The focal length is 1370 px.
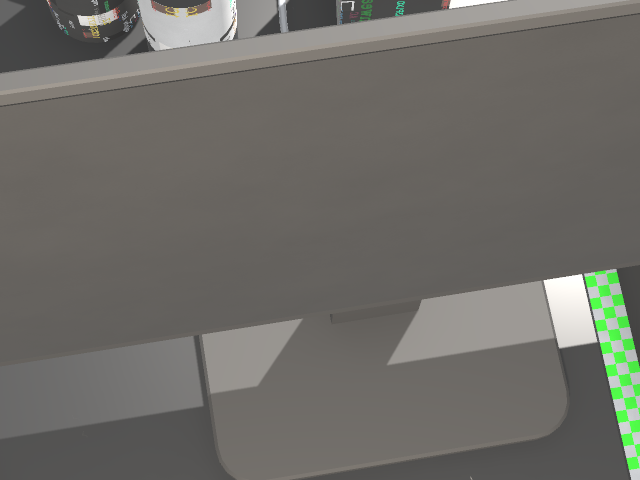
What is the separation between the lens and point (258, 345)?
33.41 inches

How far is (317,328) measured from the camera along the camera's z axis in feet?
2.80

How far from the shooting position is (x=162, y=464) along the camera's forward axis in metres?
0.83

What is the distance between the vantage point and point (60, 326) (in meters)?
0.72

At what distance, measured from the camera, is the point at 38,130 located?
0.48 metres

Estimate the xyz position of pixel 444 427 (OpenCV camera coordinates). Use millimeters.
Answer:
(76, 114, 835)

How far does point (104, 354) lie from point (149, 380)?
3.3 cm

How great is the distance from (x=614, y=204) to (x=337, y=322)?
8.99 inches

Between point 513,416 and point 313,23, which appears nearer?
point 513,416

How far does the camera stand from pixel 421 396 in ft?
2.76

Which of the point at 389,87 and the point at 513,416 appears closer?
the point at 389,87

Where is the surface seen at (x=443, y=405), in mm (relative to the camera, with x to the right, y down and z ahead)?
(76, 101, 839)

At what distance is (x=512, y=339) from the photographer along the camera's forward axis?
0.85 m

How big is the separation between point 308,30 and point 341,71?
0.95 inches

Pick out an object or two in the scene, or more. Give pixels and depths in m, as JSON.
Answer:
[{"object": "monitor", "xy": [332, 221], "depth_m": 0.632}]

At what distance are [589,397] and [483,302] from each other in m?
0.09

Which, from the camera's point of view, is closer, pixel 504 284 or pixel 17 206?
pixel 17 206

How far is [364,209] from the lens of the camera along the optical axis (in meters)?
0.62
